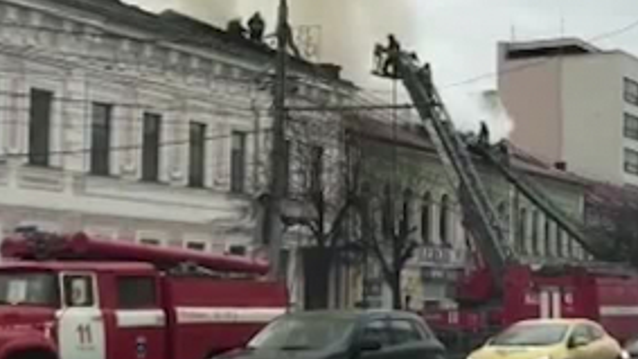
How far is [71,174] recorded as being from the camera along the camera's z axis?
3857 centimetres

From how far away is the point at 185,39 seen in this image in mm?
41168

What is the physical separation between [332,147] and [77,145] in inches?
347

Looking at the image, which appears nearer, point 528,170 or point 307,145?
point 307,145

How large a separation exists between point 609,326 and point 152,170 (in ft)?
45.2

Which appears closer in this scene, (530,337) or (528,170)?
(530,337)

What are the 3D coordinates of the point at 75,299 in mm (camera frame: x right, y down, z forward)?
(-2956, 1459, 17723)

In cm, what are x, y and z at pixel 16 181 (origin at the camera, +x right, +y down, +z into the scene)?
(-758, 6, 3677)

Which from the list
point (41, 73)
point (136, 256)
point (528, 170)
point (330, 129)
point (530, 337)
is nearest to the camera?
point (136, 256)

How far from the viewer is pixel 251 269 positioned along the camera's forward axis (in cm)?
2219

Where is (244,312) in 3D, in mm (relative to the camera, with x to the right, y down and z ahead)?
(-1056, 1902, 20574)

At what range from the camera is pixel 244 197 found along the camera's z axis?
45.0 m

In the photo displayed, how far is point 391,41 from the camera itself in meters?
36.5

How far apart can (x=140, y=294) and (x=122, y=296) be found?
0.40 m

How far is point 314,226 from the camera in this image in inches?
1621

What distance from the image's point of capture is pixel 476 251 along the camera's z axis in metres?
41.0

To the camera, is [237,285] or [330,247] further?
[330,247]

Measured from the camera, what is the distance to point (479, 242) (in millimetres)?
39225

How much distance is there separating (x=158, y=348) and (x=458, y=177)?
2163 centimetres

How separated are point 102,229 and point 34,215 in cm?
249

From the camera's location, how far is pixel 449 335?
37.4m

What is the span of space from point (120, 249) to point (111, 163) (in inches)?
799

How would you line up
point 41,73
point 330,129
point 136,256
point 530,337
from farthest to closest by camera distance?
point 330,129
point 41,73
point 530,337
point 136,256
